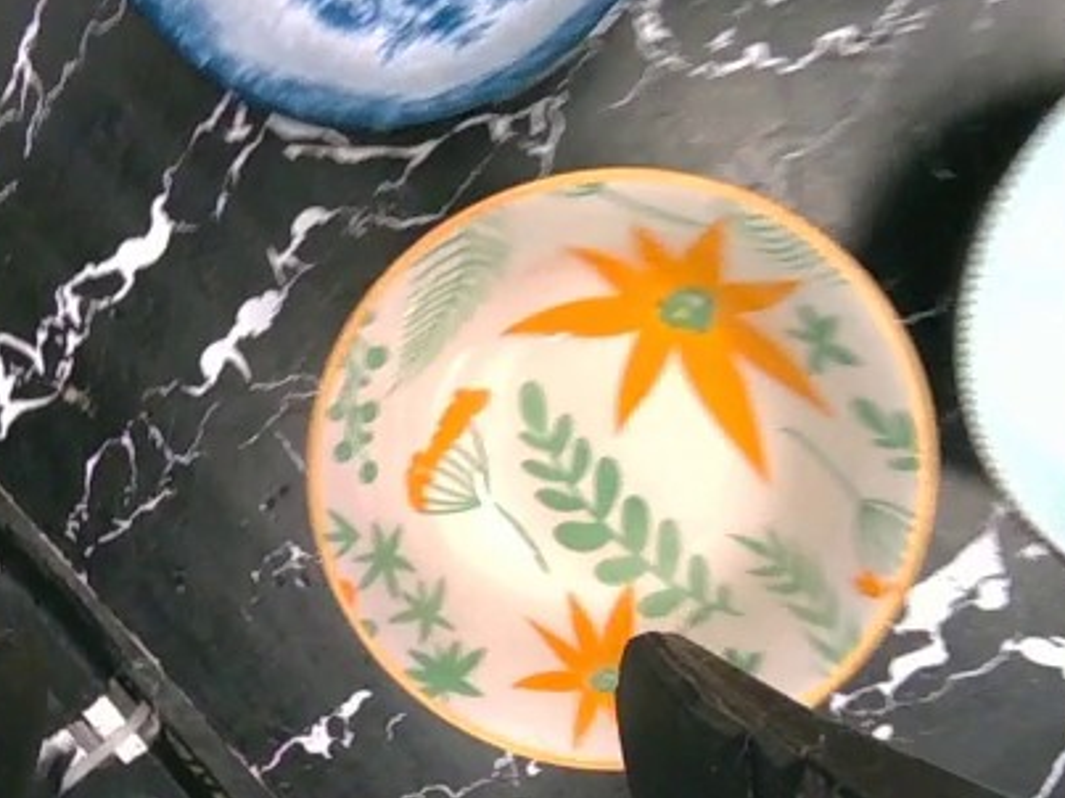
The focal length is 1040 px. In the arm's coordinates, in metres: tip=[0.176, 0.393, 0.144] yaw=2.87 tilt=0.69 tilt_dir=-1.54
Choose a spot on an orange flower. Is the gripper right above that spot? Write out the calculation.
Orange flower: at (669, 299)
Spot straight below the gripper: (444, 511)
Gap right in the image ≈ 0.049 m
Gap up in the image ≈ 0.049 m
Image right, in the arm's axes = (cos(yaw), sin(yaw)) = (cos(2.87), sin(2.87)) = (-0.963, 0.268)
Image up, in the arm's axes = (-sin(yaw), cos(yaw)) = (-0.268, -0.963)
Move = gap right × image right + gap up × image up = 0.049 × (-0.963, 0.268) + 0.049 × (-0.268, -0.963) = (-0.060, -0.034) m
New position = tip + move = (0.176, 0.393) + (-0.060, -0.034) = (0.116, 0.359) m
Distance to move = √((-0.060)² + (-0.034)²) = 0.069 m
Lined up (within 0.02 m)? 0.069 ≥ 0.02, so no
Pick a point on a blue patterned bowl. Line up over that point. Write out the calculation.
Blue patterned bowl: at (376, 9)
Spot straight below the gripper: (444, 511)
Gap right in the image ≈ -0.017 m
Gap up in the image ≈ 0.110 m
Image right, in the arm's axes = (cos(yaw), sin(yaw)) = (cos(2.87), sin(2.87)) = (-0.963, 0.268)
Image up, in the arm's axes = (-sin(yaw), cos(yaw)) = (-0.268, -0.963)
Move = gap right × image right + gap up × image up = -0.017 × (-0.963, 0.268) + 0.110 × (-0.268, -0.963) = (-0.013, -0.110) m
New position = tip + move = (0.176, 0.393) + (-0.013, -0.110) = (0.163, 0.283) m
Distance to move = √((-0.013)² + (-0.110)²) = 0.111 m
Lined up already (within 0.02 m)? 0.111 ≥ 0.02, so no
